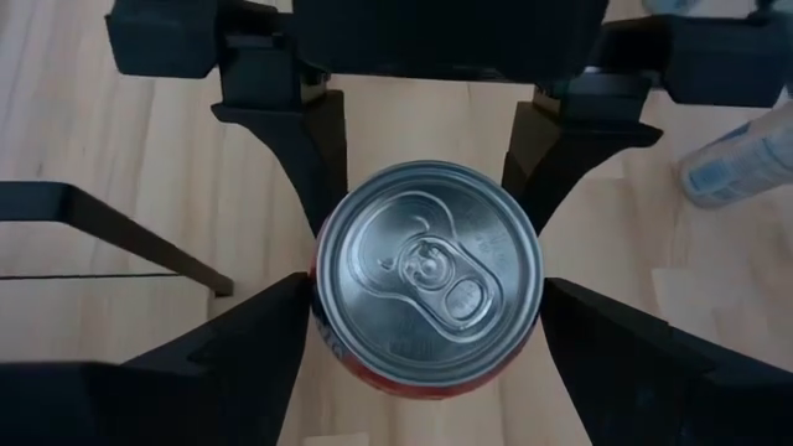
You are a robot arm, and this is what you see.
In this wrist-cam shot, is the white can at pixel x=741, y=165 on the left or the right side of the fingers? Right.
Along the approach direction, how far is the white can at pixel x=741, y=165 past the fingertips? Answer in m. 0.201 metres.
